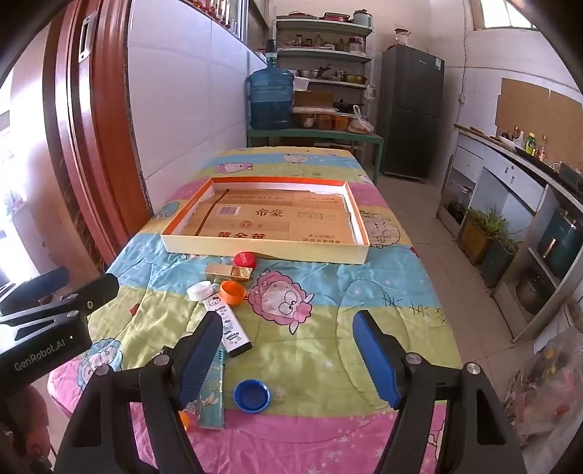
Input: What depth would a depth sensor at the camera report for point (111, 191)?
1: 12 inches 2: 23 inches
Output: 1
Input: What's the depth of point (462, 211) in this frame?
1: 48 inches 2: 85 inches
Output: 1
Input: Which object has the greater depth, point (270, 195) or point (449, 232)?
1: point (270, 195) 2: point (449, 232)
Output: 2
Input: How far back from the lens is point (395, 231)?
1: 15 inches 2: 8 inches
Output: 1
